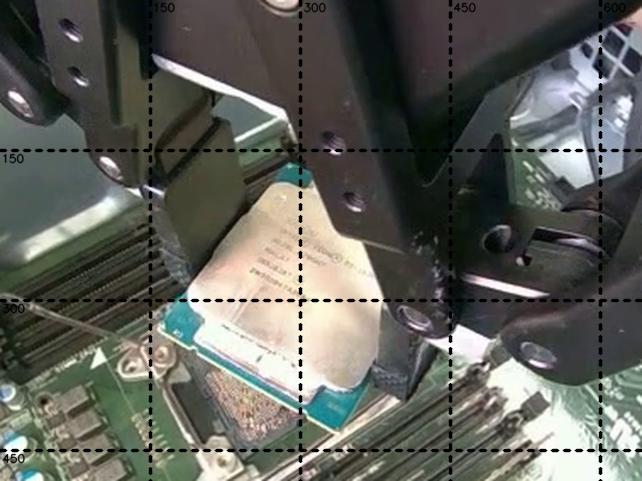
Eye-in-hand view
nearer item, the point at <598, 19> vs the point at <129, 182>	The point at <598, 19>
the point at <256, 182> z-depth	288 millimetres
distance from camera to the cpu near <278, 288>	146 millimetres
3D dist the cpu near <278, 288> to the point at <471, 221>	51 millimetres
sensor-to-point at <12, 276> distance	270 millimetres
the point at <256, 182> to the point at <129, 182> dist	161 millimetres
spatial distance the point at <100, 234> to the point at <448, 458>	163 millimetres
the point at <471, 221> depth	110 millimetres
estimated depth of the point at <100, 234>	278 millimetres
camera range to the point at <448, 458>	227 millimetres
